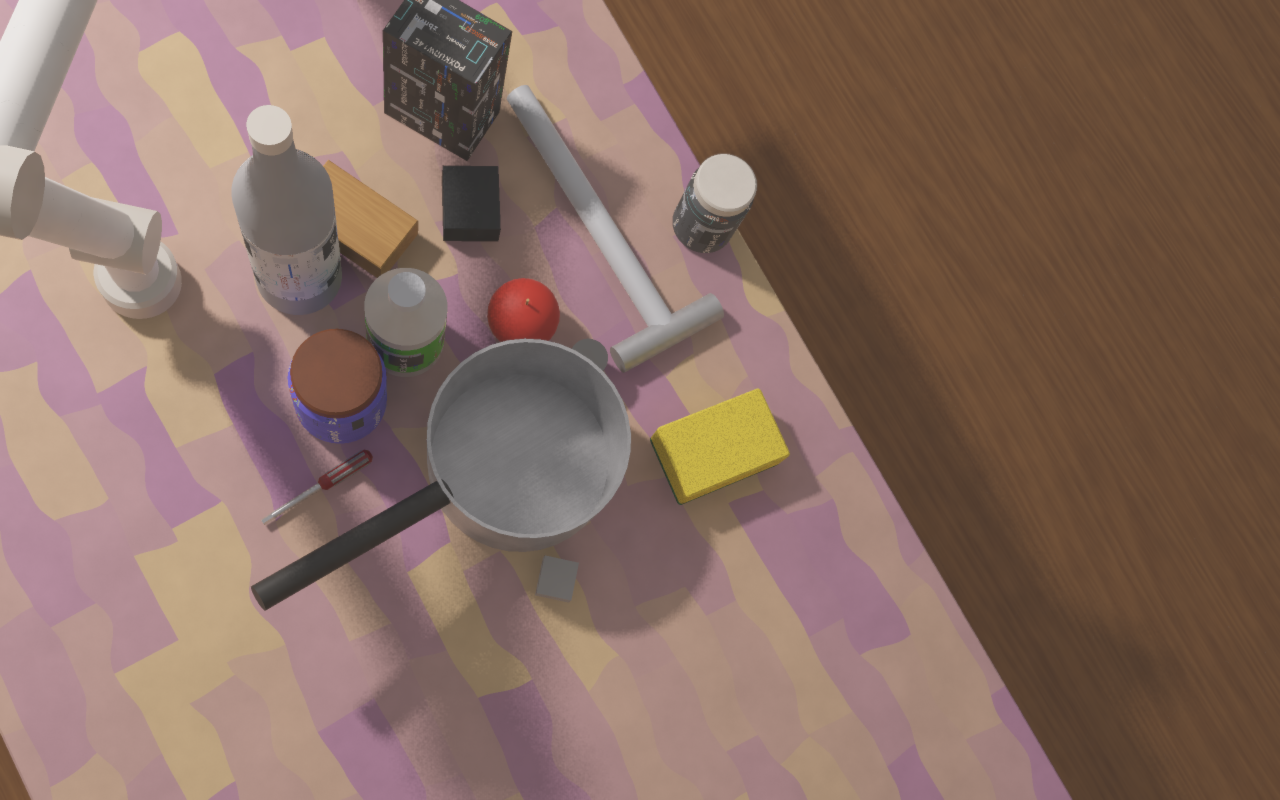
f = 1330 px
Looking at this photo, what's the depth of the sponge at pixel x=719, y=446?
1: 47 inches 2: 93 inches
1
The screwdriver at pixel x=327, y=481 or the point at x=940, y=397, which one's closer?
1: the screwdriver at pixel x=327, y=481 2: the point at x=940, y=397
1
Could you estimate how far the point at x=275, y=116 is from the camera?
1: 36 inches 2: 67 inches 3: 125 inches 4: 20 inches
1
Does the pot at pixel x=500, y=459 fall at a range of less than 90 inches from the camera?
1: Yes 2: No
1
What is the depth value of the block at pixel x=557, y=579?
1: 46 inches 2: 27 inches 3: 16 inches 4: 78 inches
1
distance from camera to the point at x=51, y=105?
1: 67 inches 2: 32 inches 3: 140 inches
2
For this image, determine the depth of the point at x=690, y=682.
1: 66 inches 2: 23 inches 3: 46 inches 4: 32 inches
3
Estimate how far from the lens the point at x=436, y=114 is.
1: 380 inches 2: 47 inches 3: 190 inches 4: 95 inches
2
